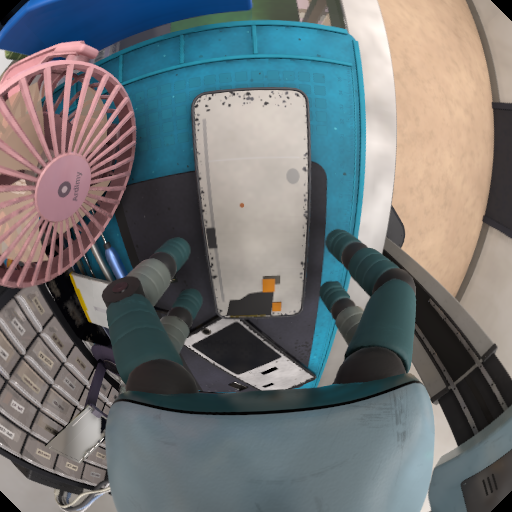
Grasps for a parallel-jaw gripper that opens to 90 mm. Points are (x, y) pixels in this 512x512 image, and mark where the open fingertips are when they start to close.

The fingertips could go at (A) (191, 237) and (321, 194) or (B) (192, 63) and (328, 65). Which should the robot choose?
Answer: A

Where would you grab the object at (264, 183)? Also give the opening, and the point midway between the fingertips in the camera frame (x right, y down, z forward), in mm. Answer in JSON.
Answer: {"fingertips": [[186, 220], [323, 213]], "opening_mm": 90, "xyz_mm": [0, -26, 131]}

